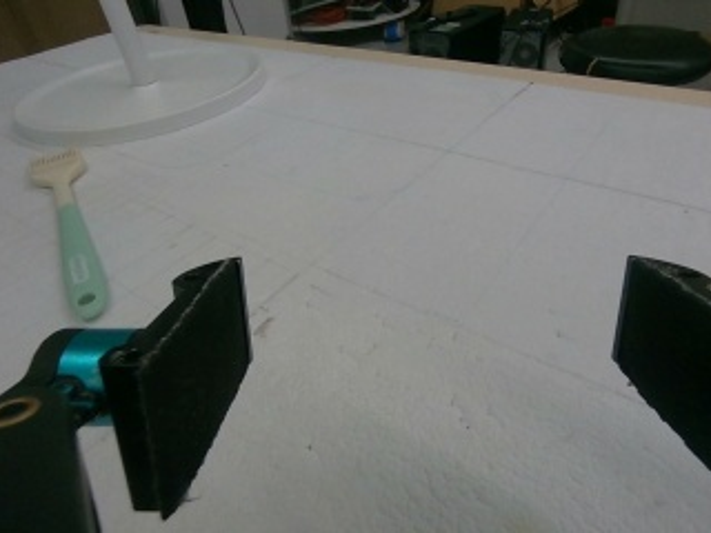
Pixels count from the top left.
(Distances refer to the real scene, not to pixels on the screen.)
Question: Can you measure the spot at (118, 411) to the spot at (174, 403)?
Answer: Straight line: 0.8 cm.

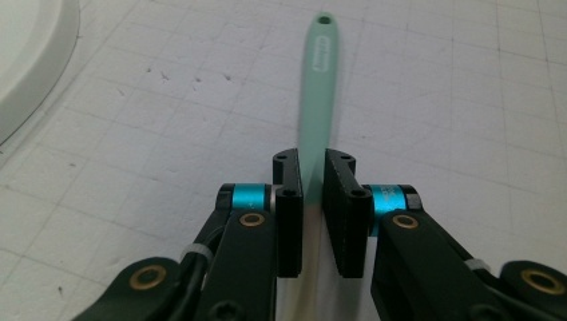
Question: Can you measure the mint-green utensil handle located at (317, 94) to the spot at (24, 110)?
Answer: Straight line: 12.8 cm.

